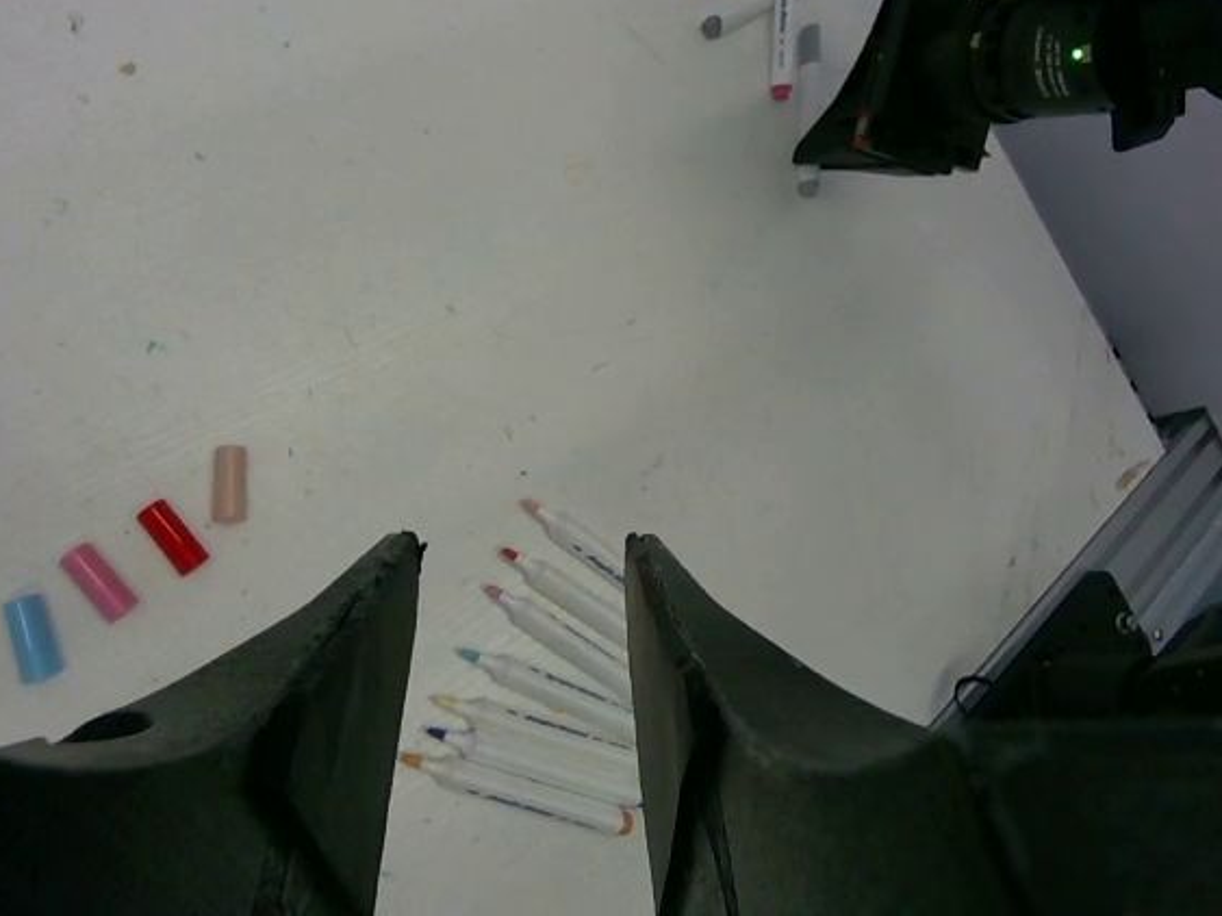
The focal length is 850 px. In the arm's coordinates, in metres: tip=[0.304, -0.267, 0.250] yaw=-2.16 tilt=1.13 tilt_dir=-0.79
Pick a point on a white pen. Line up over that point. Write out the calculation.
White pen: pixel (545, 578)
Spot straight below the gripper: (330, 582)
Offset right in the image ~ 0.097 m
Offset up in the image ~ 0.005 m
Image right, in the arm's axes = (cos(yaw), sin(yaw)) = (cos(-2.16), sin(-2.16)) = (-0.556, -0.831)
Image up, in the arm's axes = (-sin(yaw), cos(yaw)) = (0.831, -0.556)
Move = offset right * image right + offset up * image up = 0.097 * (-0.556, -0.831) + 0.005 * (0.831, -0.556) = (-0.050, -0.083) m
New position = tip + move = (0.304, -0.267) + (-0.050, -0.083) = (0.254, -0.350) m
Length of the move = sqrt((-0.050)**2 + (-0.083)**2) = 0.097 m
Lined up before moving (within 0.02 m)? 0.097 >= 0.02, so no
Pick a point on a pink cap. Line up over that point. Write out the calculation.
Pink cap: pixel (85, 567)
Spot straight below the gripper: (330, 582)
Offset right in the image ~ -0.092 m
Offset up in the image ~ 0.004 m
Image right, in the arm's axes = (cos(yaw), sin(yaw)) = (cos(-2.16), sin(-2.16)) = (-0.556, -0.831)
Image up, in the arm's axes = (-sin(yaw), cos(yaw)) = (0.831, -0.556)
Move = offset right * image right + offset up * image up = -0.092 * (-0.556, -0.831) + 0.004 * (0.831, -0.556) = (0.054, 0.074) m
New position = tip + move = (0.304, -0.267) + (0.054, 0.074) = (0.358, -0.193) m
Length of the move = sqrt(0.054**2 + 0.074**2) = 0.092 m
Lined up before moving (within 0.02 m)? 0.092 >= 0.02, so no
